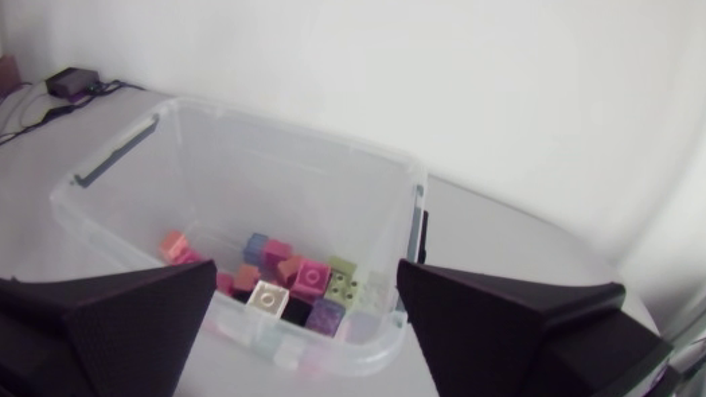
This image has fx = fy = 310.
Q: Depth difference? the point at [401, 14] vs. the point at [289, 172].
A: 107 mm
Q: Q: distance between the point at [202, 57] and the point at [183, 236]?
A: 440 mm
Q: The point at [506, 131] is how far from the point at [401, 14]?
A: 258 mm
